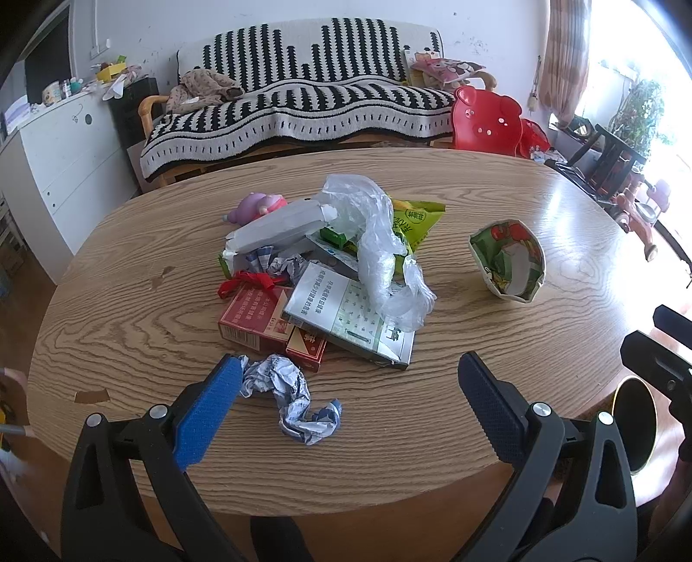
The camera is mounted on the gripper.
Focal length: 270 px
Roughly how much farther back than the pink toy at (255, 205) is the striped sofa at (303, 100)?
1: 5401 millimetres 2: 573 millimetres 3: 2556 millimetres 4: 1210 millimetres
2
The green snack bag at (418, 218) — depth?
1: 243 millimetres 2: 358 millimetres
1
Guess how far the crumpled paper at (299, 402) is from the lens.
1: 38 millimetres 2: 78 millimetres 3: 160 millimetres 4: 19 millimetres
3
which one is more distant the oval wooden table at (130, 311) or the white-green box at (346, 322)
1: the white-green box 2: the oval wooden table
2
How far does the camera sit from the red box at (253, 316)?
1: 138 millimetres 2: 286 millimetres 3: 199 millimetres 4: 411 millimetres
3
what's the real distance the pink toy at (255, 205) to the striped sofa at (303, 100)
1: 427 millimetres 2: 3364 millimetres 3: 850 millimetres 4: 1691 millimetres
3
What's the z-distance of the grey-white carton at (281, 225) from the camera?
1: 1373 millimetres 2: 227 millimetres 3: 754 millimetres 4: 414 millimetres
2
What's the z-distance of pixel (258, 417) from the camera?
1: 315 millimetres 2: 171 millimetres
2
